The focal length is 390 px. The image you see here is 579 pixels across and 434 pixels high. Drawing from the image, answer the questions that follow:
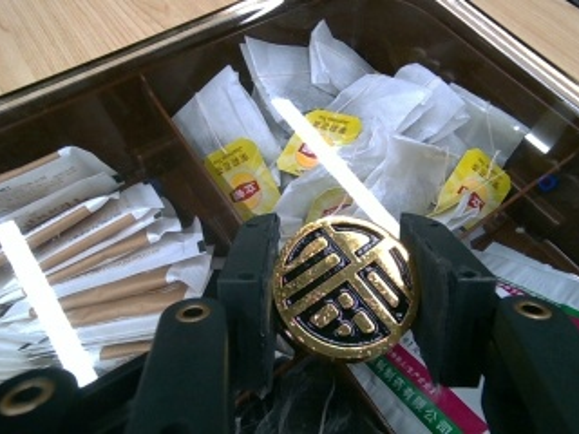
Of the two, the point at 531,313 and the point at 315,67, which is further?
the point at 315,67

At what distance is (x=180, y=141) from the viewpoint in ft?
0.518

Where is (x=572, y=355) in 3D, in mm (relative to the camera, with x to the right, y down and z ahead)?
(40, 19, 53)

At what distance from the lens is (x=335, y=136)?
0.155m

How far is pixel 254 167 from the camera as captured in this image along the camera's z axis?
159mm

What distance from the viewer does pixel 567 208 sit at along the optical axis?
16.1 cm

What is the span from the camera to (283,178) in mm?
162

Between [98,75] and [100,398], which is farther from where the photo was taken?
[98,75]

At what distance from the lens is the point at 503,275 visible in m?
0.149

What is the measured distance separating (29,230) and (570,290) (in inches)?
7.58

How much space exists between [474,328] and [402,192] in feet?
0.288

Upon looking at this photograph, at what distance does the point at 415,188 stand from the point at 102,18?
0.788 feet

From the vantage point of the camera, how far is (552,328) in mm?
58

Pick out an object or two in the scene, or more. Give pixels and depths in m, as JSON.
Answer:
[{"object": "round black-and-gold knob", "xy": [344, 286], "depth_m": 0.075}]

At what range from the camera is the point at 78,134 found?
160 mm

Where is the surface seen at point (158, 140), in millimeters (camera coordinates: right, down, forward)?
(-61, -36, 185)

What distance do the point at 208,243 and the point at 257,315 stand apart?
3.51 inches
